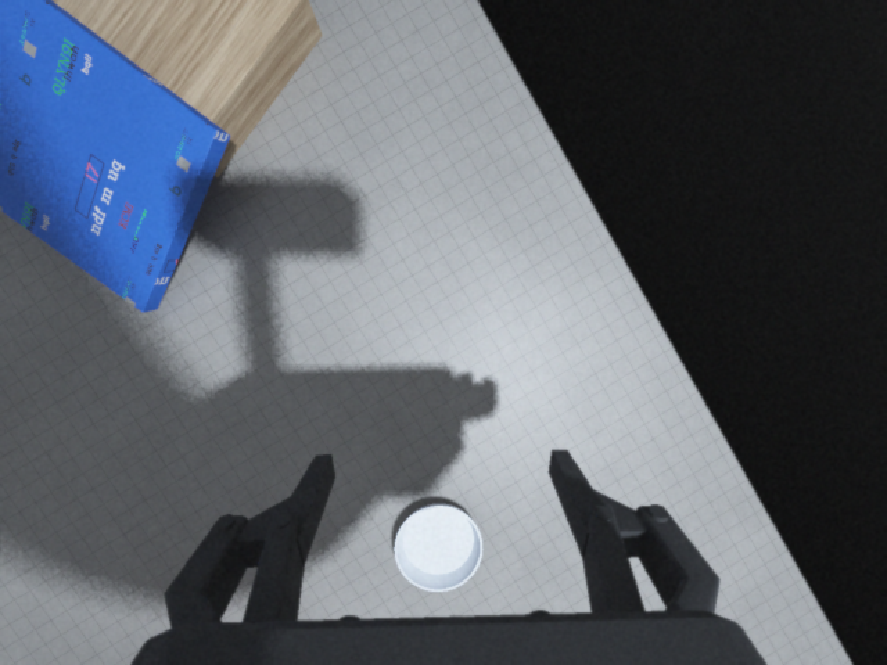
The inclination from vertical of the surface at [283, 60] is 0 degrees.
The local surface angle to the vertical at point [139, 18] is 90 degrees.
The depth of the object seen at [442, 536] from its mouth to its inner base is 0.8 cm.
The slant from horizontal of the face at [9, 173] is 17 degrees.
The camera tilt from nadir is 3 degrees.
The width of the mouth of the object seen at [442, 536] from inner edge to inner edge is 5.0 cm.
